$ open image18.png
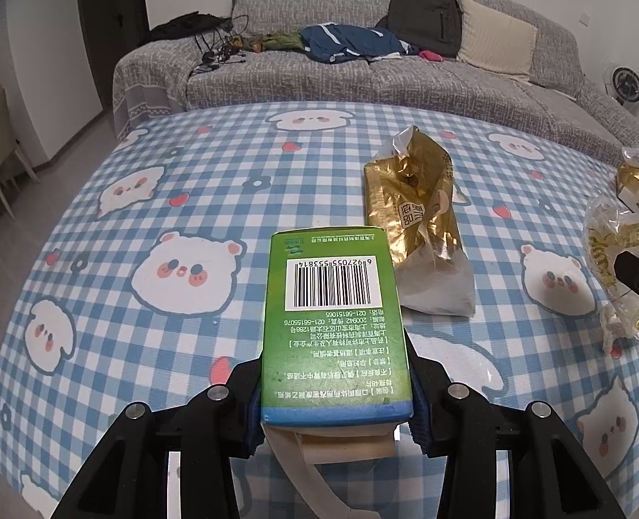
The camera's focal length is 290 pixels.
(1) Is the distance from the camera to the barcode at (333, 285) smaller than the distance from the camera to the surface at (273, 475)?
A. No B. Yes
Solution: B.
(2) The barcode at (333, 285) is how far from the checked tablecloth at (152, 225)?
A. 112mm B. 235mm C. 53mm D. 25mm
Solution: B.
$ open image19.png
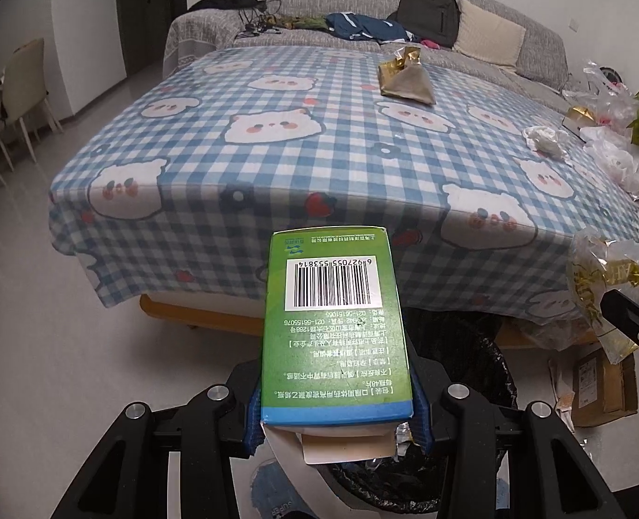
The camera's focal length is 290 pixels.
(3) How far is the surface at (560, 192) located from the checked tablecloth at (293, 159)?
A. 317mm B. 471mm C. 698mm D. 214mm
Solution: A.
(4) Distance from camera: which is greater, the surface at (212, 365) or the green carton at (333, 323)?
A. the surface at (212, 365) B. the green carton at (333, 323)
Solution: A.
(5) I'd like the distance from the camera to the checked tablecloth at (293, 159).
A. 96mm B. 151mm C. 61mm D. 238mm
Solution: D.
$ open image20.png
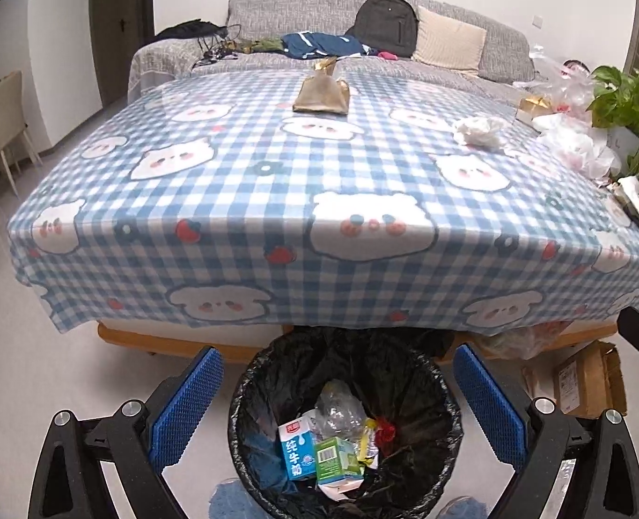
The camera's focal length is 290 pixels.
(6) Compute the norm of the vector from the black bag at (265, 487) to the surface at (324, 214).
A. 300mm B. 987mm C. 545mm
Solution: A.
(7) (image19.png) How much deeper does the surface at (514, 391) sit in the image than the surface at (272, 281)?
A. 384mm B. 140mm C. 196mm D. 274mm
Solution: C.
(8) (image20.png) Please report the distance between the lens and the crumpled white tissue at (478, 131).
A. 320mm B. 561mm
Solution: A.
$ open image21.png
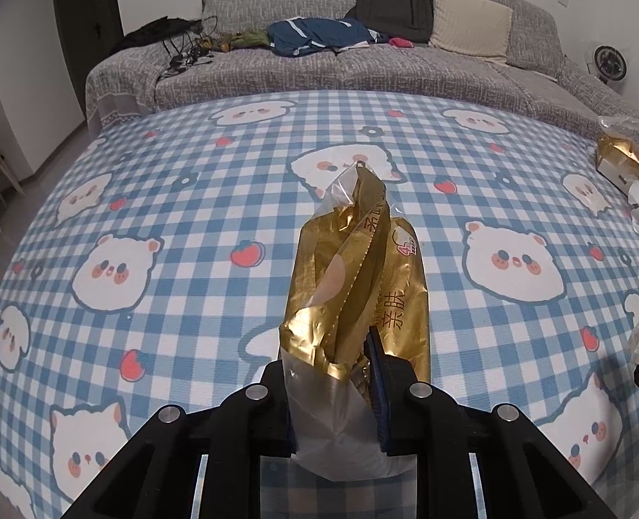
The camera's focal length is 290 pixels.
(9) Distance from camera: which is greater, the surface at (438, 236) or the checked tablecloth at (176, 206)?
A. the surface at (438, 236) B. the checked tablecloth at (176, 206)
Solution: B.
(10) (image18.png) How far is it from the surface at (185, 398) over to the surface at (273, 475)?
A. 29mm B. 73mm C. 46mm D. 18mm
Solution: B.
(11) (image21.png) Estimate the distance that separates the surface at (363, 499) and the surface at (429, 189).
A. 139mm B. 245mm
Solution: B.
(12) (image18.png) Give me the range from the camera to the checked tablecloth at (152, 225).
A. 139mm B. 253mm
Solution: B.
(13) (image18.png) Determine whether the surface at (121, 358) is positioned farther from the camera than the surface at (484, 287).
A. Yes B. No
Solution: B.
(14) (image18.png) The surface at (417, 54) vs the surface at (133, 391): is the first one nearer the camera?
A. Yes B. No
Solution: B.
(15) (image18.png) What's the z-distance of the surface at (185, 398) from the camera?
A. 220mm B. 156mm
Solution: B.
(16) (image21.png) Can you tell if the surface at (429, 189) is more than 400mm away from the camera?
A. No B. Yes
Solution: A.
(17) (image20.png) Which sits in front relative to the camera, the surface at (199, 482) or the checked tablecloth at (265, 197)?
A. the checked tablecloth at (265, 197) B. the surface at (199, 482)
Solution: A.
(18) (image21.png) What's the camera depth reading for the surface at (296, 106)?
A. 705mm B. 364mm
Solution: B.
